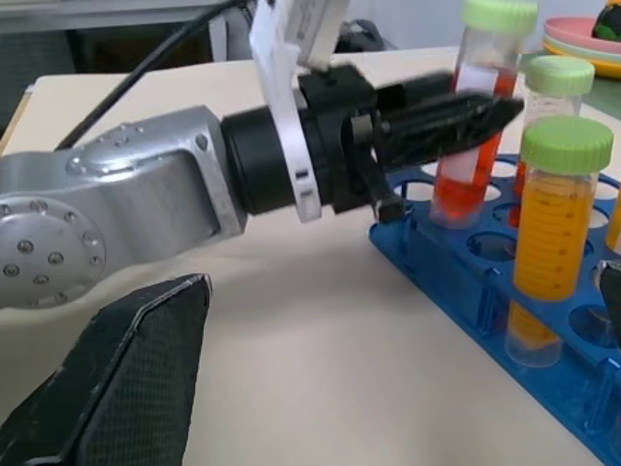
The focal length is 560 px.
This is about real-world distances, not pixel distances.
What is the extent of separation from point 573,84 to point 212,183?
19.8 cm

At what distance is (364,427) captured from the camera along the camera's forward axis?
234mm

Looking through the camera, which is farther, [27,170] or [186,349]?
[27,170]

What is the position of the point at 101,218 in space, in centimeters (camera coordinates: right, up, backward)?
(-8.5, 0.6, -23.3)

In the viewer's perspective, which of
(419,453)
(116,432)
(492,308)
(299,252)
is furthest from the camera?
(299,252)

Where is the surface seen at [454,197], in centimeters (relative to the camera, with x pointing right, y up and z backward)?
(7.7, 1.9, -29.6)

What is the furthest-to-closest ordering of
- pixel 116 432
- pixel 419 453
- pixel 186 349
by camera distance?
1. pixel 419 453
2. pixel 186 349
3. pixel 116 432

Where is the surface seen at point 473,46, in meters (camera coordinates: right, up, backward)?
(0.076, 0.087, -0.259)

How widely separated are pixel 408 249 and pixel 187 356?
10.04 inches

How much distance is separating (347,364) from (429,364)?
4.0 centimetres

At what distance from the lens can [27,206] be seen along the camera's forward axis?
22.2cm

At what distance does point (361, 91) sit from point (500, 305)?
0.124 m

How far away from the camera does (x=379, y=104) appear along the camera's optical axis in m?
0.266

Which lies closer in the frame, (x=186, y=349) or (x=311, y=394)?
(x=186, y=349)

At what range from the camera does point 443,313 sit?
11.85 inches

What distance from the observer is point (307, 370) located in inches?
10.40

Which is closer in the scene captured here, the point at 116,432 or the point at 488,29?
the point at 116,432

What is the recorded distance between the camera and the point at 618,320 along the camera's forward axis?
0.299 feet

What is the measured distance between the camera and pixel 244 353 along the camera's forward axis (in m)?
0.273

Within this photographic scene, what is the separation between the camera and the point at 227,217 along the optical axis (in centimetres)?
25.5

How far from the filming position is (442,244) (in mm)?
295

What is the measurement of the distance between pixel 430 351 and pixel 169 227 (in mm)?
139

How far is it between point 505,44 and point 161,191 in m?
0.167
